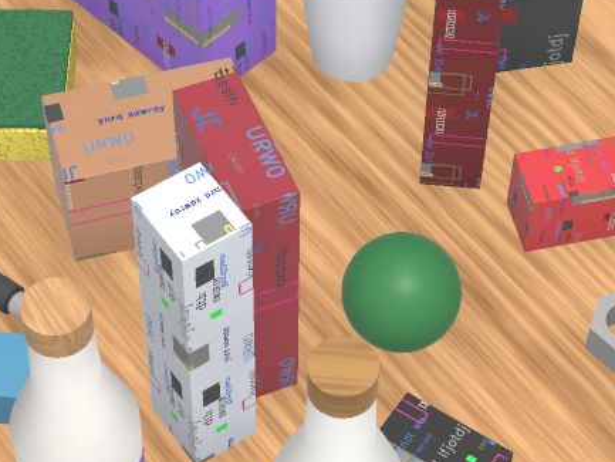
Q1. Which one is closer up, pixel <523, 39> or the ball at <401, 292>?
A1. the ball at <401, 292>

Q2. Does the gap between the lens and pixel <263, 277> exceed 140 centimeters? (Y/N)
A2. N

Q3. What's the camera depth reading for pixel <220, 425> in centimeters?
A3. 100.6 centimeters

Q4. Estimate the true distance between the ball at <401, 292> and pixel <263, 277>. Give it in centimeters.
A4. 9.3 centimeters

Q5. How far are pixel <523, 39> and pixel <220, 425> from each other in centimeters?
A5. 33.0 centimeters

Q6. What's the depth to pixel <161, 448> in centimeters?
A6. 103.0 centimeters

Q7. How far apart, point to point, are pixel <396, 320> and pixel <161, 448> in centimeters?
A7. 14.5 centimeters

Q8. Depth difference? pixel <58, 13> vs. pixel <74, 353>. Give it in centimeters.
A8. 36.1 centimeters

